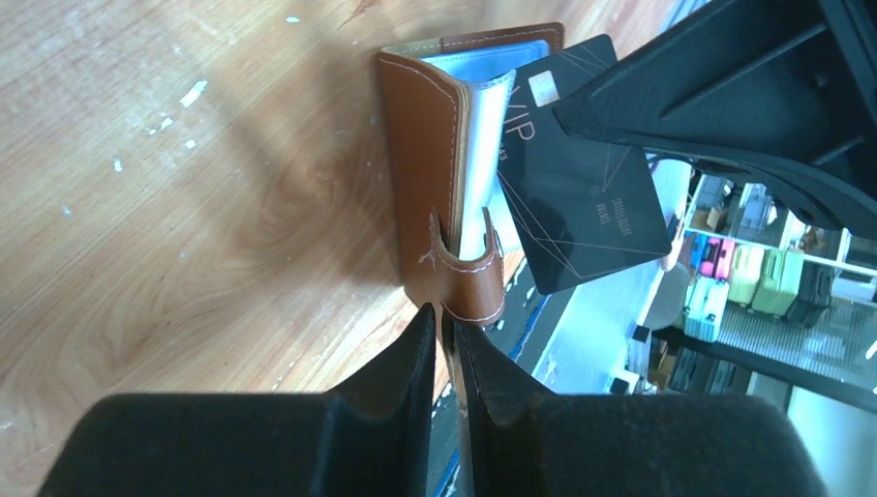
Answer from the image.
Along the camera's axes (x right, y down, z forward), how many inches is the black card from the gripper's fingertips in x, in y, and in z? Make each value positive if it lies on that axis's positive side of the fingertips.
Answer: (2.0, -1.8, 0.8)
